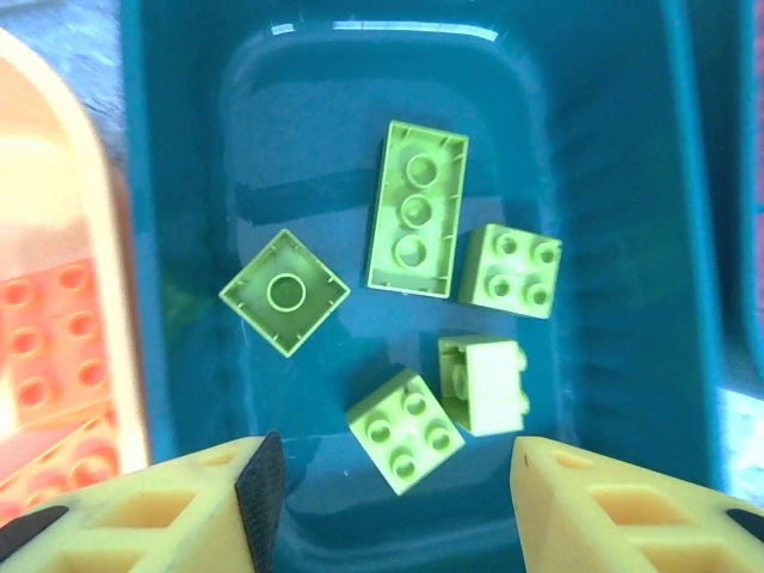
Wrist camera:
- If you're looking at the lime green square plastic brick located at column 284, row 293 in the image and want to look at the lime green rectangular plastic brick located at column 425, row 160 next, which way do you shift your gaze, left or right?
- Right.
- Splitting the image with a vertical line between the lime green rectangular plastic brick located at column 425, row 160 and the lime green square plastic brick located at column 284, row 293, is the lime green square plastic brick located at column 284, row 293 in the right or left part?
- Left.
